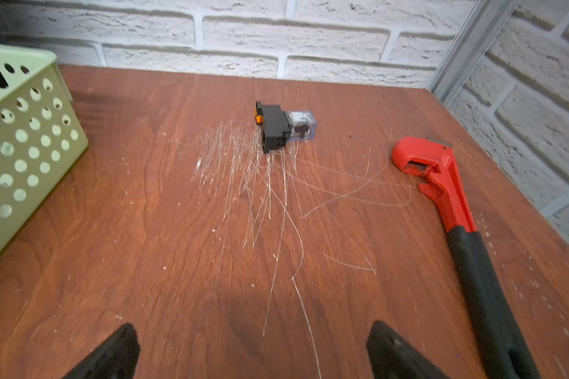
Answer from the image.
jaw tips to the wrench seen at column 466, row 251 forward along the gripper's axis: 86 mm
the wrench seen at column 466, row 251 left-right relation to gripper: right
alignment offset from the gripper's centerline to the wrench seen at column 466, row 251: right 164 mm, down 24 mm
